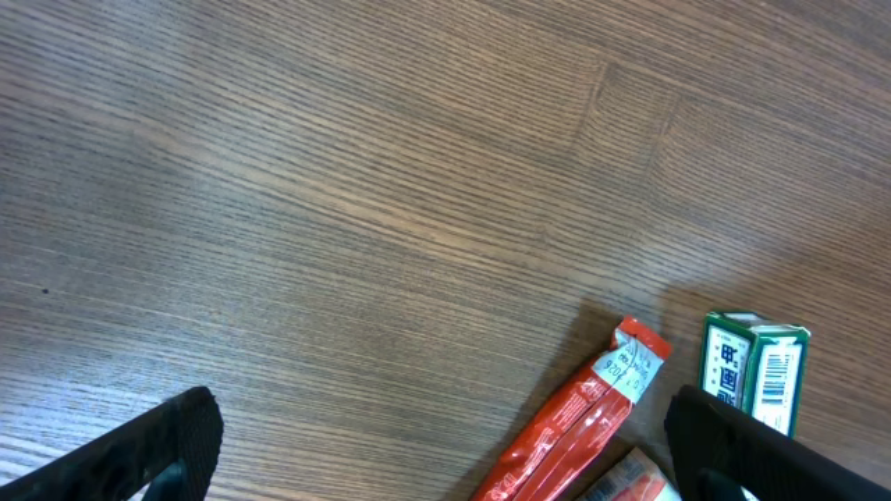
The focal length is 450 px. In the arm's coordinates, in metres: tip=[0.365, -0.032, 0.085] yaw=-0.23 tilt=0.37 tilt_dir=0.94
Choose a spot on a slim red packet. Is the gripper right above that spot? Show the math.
Slim red packet: pixel (558, 444)
Going straight down, the gripper lands at: (411, 303)
Gap right in the picture ~ 0.064 m
Gap up in the picture ~ -0.063 m
Picture right, in the arm's axes = (cos(yaw), sin(yaw)) = (cos(-0.23), sin(-0.23)) = (0.974, -0.228)
Picture up, in the arm's axes = (-sin(yaw), cos(yaw)) = (0.228, 0.974)
Move = gap right * picture right + gap up * picture up = 0.064 * (0.974, -0.228) + (-0.063) * (0.228, 0.974) = (0.048, -0.076) m
Goal = tip + move = (0.365, -0.032) + (0.048, -0.076) = (0.413, -0.108) m
Length of the move = sqrt(0.048**2 + (-0.076)**2) = 0.090 m
Lined up (within 0.02 m)? 0.090 >= 0.02, so no
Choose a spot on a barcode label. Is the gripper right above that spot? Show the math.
Barcode label: pixel (781, 355)
Going straight down, the gripper lands at: (411, 303)
Gap right in the picture ~ 0.151 m
Gap up in the picture ~ -0.019 m
Picture right, in the arm's axes = (cos(yaw), sin(yaw)) = (cos(-0.23), sin(-0.23)) = (0.974, -0.228)
Picture up, in the arm's axes = (-sin(yaw), cos(yaw)) = (0.228, 0.974)
Move = gap right * picture right + gap up * picture up = 0.151 * (0.974, -0.228) + (-0.019) * (0.228, 0.974) = (0.143, -0.053) m
Goal = tip + move = (0.365, -0.032) + (0.143, -0.053) = (0.508, -0.085) m
Length of the move = sqrt(0.143**2 + (-0.053)**2) = 0.153 m
Lined up (within 0.02 m)? 0.153 >= 0.02, so no
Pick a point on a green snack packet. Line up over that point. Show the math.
Green snack packet: pixel (753, 347)
Going straight down, the gripper lands at: (411, 303)
Gap right in the picture ~ 0.140 m
Gap up in the picture ~ -0.015 m
Picture right, in the arm's axes = (cos(yaw), sin(yaw)) = (cos(-0.23), sin(-0.23)) = (0.974, -0.228)
Picture up, in the arm's axes = (-sin(yaw), cos(yaw)) = (0.228, 0.974)
Move = gap right * picture right + gap up * picture up = 0.140 * (0.974, -0.228) + (-0.015) * (0.228, 0.974) = (0.133, -0.047) m
Goal = tip + move = (0.365, -0.032) + (0.133, -0.047) = (0.498, -0.079) m
Length of the move = sqrt(0.133**2 + (-0.047)**2) = 0.141 m
Lined up already (within 0.02 m)? 0.141 >= 0.02, so no
